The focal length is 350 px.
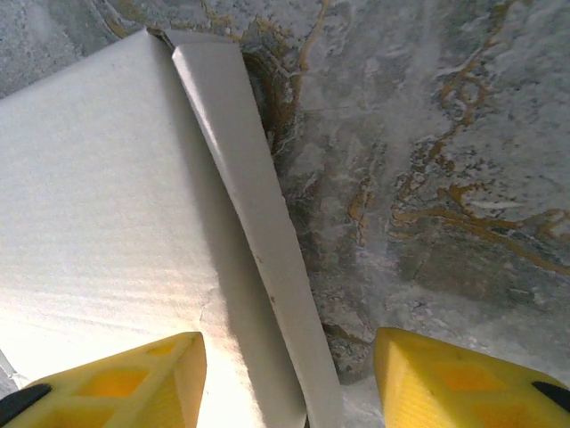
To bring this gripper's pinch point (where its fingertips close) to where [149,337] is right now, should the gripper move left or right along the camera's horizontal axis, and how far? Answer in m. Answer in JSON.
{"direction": "left", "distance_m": 0.048}

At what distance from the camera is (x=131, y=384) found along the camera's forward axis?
0.239ft

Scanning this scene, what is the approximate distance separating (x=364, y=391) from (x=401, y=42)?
12.0 centimetres

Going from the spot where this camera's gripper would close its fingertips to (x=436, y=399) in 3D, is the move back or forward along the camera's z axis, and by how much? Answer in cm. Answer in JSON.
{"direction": "back", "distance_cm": 3.5}

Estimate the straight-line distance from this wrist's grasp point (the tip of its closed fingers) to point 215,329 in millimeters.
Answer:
23

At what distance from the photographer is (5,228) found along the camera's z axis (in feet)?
0.443

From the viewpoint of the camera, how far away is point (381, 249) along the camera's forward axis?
0.345 ft

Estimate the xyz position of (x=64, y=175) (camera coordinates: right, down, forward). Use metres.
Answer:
(-0.066, -0.012, 0.102)

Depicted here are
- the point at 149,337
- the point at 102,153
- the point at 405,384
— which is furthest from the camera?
the point at 149,337

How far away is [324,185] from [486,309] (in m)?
0.059

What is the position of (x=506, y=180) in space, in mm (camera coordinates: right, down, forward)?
(53, -8, 84)

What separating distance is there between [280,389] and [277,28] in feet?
0.340

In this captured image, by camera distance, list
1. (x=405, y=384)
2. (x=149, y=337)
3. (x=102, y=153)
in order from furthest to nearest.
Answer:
(x=149, y=337) > (x=102, y=153) > (x=405, y=384)

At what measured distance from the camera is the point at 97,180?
97 mm

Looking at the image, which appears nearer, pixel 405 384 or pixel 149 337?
pixel 405 384

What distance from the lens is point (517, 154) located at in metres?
0.080

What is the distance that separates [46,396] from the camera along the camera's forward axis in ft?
0.203

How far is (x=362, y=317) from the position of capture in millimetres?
119

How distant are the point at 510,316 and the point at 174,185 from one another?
98mm

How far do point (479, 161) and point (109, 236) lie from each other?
0.105 metres

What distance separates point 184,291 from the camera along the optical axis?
0.099m

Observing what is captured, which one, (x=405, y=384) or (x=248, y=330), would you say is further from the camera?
(x=248, y=330)

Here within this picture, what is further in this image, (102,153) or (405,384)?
(102,153)

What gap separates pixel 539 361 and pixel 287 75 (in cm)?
10.8

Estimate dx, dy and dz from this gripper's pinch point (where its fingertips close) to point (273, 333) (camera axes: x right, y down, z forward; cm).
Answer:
(-0.5, -0.1, 0.9)

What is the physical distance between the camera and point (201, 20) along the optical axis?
0.099 m

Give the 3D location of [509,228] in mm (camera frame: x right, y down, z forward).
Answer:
(57, 4, 88)
